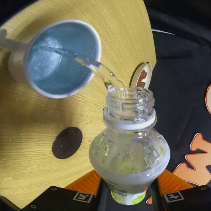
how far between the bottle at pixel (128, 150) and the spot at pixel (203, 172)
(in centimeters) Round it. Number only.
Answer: 69
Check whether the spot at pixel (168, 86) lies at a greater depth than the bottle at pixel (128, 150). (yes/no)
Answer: yes
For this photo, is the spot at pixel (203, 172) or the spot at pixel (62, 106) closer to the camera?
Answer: spot at pixel (62, 106)
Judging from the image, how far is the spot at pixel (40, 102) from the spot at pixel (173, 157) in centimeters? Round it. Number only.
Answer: 63
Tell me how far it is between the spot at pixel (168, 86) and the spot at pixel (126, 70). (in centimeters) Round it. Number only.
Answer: 36
